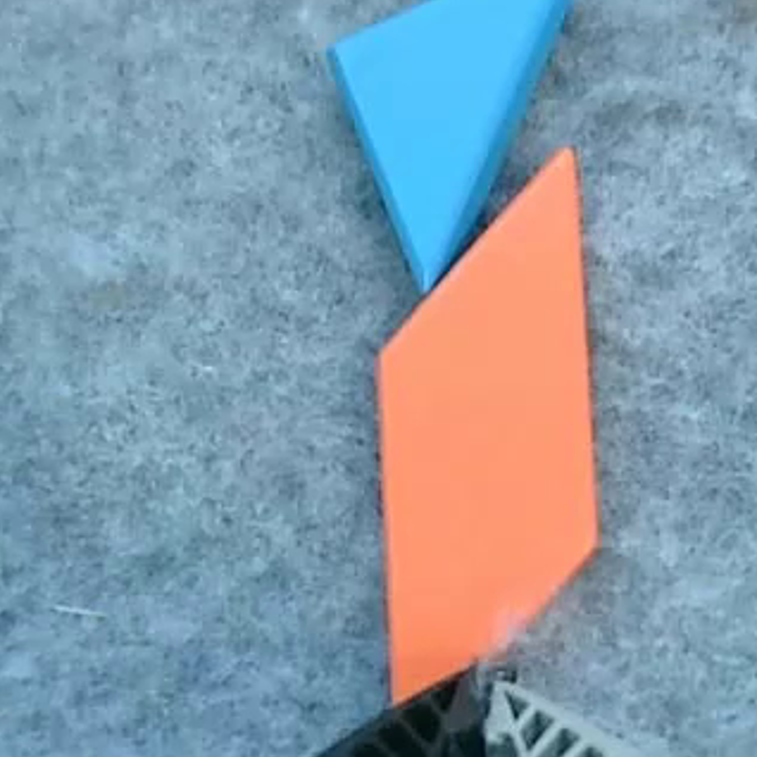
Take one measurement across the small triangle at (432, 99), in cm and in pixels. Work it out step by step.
Real size ≈ 2.5 cm
Endpoints: (329, 55), (515, 135)
Size in pixels = √((515 − 329)² + (135 − 55)²) = 202 px
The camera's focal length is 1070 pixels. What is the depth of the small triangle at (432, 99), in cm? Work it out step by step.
Depth = focal length × real size / size in pixels = 1070 × 2.5 / 202 = 13.2 cm
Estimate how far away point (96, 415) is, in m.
0.139
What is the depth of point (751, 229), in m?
0.132
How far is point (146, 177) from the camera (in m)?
0.140
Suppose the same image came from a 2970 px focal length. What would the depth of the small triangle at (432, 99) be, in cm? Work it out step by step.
Depth = focal length × real size / size in pixels = 2970 × 2.5 / 202 = 36.8 cm
